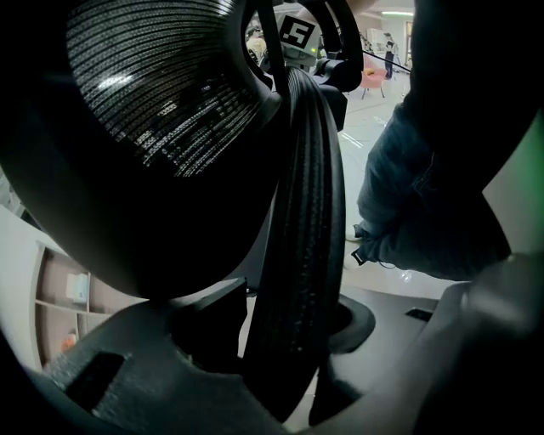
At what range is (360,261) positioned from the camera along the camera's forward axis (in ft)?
2.655

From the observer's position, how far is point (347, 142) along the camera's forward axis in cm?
133.6

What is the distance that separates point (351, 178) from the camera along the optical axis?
43.89 inches

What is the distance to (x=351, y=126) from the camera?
142.8cm

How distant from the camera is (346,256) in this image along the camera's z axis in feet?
2.838

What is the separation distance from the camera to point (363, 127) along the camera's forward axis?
1339 millimetres
